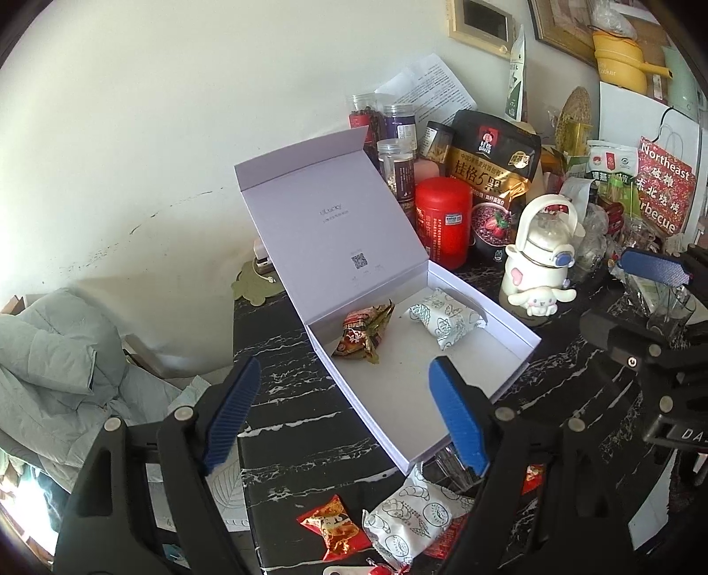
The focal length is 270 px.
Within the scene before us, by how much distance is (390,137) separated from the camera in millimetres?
451

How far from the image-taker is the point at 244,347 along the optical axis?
421mm

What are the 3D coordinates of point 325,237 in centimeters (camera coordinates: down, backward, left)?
(-6.7, -39.1, 3.0)

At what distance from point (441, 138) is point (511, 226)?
218 mm

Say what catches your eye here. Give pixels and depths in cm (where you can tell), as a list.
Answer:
- red-green wrapped snack (361,334): 34.7 cm
- grey jacket (49,354)
- open lavender box (509,323): 31.6 cm
- red canister (443,221): 41.6 cm
- red candy (334,527)
- white patterned packet (447,321): 33.0 cm

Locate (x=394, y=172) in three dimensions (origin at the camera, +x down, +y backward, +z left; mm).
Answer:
(-181, -414, -81)

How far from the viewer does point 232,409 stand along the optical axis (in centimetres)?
8.0

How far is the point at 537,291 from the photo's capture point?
289 millimetres

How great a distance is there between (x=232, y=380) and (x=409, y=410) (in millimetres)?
269

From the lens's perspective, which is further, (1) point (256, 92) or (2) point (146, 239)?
(2) point (146, 239)

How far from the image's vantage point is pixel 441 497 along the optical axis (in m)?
0.182

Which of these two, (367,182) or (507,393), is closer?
(507,393)

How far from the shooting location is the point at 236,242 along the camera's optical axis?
576 millimetres

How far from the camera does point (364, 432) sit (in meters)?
0.289

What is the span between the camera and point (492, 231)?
43.5 cm

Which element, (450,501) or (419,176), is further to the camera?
(419,176)

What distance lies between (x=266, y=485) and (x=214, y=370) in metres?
0.585

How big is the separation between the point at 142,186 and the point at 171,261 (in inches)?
7.69
